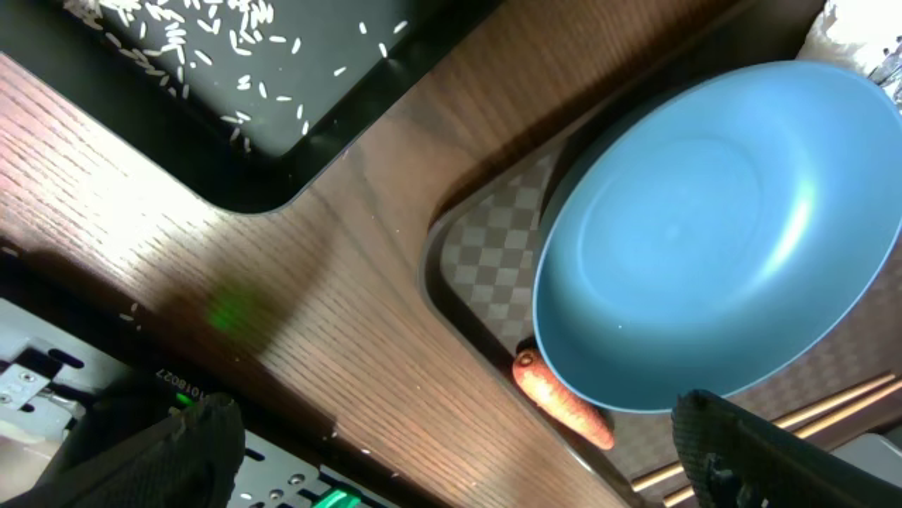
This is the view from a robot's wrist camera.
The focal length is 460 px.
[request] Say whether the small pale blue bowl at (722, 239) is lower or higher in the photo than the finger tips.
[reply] Higher.
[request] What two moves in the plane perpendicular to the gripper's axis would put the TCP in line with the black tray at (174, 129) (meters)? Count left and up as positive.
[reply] (+0.113, +0.037)
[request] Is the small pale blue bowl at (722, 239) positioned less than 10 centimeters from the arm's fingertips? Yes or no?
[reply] No.
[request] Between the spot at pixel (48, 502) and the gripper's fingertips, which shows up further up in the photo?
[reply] The gripper's fingertips.
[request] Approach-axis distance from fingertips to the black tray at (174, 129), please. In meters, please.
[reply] 0.117
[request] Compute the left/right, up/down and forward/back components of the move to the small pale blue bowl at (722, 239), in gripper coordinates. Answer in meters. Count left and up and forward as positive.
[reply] (-0.163, -0.040, +0.181)
